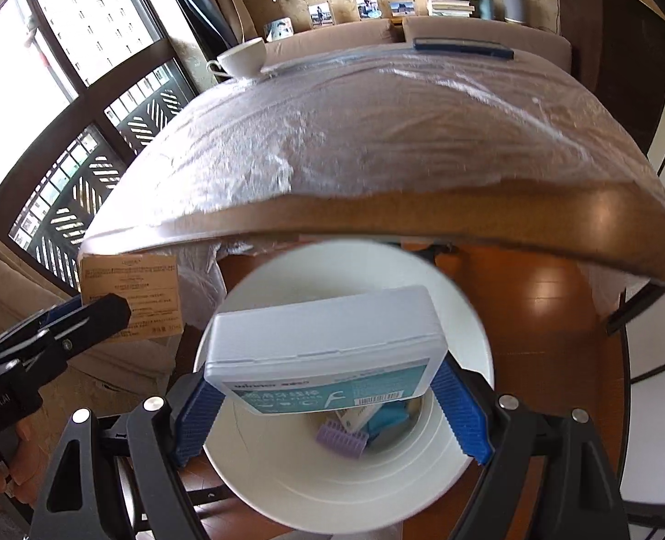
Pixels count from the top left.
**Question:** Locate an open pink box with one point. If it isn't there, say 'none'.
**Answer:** none

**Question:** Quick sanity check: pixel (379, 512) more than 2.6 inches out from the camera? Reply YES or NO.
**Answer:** YES

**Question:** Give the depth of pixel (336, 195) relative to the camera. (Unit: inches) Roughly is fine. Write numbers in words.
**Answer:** seven inches

